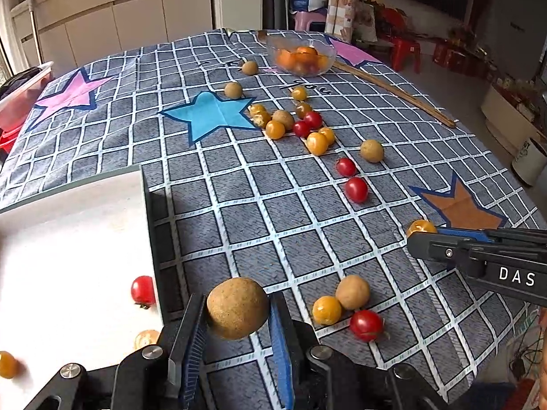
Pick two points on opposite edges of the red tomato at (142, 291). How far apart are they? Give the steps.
True span ≈ 2.2 cm
Endpoints: (140, 275), (144, 307)
Span in the image = √((144 − 140)² + (307 − 275)²) = 32 px
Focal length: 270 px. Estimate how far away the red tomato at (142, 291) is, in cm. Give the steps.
Depth = focal length × true span ÷ span in the image = 270 × 2.2 ÷ 32 = 18.6 cm
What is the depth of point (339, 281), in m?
0.20
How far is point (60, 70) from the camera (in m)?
1.18
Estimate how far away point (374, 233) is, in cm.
22.1
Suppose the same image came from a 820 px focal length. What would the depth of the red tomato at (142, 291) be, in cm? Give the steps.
Depth = focal length × true span ÷ span in the image = 820 × 2.2 ÷ 32 = 56.4 cm
